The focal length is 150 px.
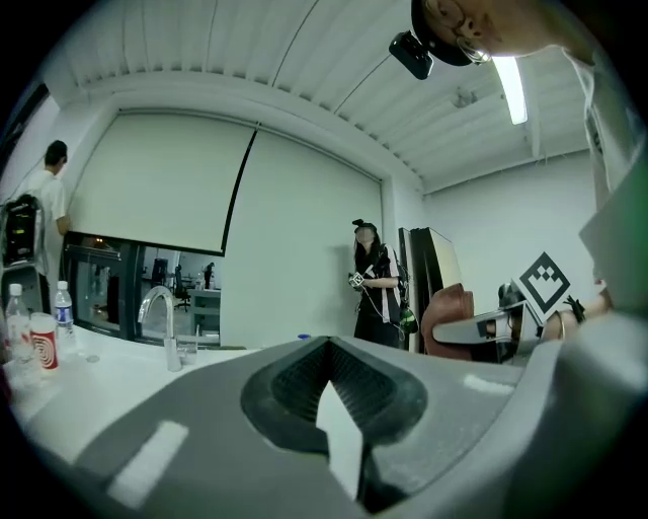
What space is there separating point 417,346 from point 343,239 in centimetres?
154.7

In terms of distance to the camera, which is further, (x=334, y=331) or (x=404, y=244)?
(x=404, y=244)

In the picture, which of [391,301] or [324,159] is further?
[324,159]

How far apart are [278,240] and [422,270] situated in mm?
1562

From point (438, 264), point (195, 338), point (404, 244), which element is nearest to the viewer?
point (195, 338)

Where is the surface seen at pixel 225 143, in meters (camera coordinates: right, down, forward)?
(-0.914, -1.045, 1.035)

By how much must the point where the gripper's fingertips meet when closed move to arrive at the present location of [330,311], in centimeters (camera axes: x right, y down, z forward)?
(3.4, 46.2, 132.0)

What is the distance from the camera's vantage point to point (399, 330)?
1.043 meters

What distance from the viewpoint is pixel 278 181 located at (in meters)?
1.272

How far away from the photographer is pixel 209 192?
970 millimetres

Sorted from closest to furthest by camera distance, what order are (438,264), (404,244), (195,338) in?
(195,338) < (438,264) < (404,244)

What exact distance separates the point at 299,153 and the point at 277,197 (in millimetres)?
597

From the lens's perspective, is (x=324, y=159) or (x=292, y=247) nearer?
(x=292, y=247)

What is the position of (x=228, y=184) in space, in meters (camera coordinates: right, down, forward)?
(-0.798, -0.601, 1.049)

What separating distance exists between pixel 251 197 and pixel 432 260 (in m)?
1.901

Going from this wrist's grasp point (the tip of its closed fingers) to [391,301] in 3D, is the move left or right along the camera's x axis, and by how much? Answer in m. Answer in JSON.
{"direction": "right", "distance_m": 0.464}

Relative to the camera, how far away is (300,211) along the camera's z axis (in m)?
1.357

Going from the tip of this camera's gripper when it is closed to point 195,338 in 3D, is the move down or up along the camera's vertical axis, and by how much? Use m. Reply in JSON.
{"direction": "down", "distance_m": 0.518}

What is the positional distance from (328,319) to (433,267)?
1.258 meters

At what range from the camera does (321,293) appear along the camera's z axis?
55.08 inches

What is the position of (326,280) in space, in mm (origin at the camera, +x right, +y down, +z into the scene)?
(3, 207, 1439)

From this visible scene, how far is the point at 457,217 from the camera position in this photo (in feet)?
6.181

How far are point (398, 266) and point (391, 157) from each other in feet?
5.516

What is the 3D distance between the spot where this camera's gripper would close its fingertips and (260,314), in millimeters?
1185

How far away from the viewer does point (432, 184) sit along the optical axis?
2111mm

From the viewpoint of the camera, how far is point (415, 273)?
1647 mm

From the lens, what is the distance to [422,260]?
62.47 inches
